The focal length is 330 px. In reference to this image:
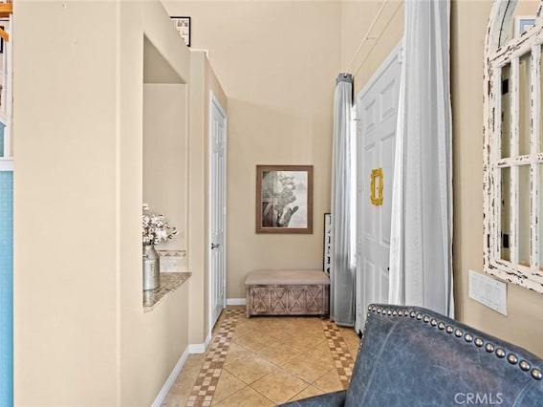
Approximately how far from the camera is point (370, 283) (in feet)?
9.65

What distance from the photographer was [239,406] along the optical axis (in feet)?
7.22

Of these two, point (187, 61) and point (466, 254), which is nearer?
point (466, 254)

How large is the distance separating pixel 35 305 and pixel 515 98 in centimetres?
224

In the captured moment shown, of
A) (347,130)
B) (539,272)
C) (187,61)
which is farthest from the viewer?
(347,130)

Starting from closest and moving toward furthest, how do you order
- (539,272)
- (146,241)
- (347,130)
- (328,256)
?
(539,272) < (146,241) < (347,130) < (328,256)

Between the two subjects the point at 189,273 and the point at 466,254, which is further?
the point at 189,273

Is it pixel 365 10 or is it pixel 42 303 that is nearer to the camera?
pixel 42 303

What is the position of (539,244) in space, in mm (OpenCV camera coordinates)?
(865, 131, 1018)

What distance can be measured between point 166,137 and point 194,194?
572mm

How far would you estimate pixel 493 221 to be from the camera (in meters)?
1.24

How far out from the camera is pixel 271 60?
14.5 feet

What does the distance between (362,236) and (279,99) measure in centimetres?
225

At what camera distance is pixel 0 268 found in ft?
5.82

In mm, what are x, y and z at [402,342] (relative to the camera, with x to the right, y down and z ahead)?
(420, 443, 1023)

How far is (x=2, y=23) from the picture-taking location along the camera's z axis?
7.32 feet

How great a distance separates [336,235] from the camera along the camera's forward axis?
146 inches

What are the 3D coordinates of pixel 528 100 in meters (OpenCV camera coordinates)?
(0.88, -0.35, 1.08)

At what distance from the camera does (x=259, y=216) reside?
4.39 meters

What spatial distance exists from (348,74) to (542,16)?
2881 mm

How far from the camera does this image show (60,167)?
1.62 metres

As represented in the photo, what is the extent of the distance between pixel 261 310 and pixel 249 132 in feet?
7.52

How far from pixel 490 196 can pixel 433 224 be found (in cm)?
30
